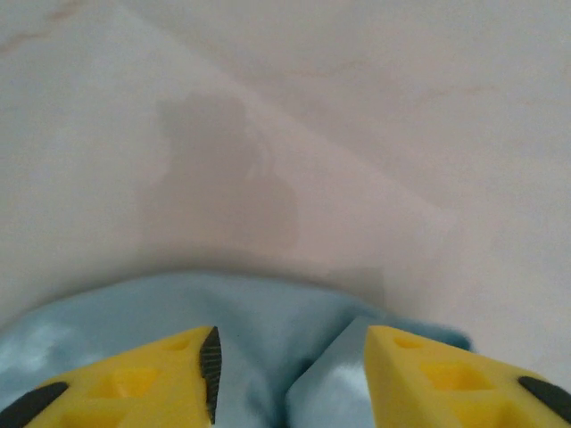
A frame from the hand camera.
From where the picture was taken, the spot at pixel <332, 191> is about 15 cm away.
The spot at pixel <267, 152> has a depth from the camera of 14 cm.
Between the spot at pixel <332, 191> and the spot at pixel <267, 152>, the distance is 3 cm.
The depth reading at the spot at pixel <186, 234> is 14 cm.
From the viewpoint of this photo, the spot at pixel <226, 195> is 14 cm away.
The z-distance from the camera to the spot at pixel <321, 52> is 13 cm.
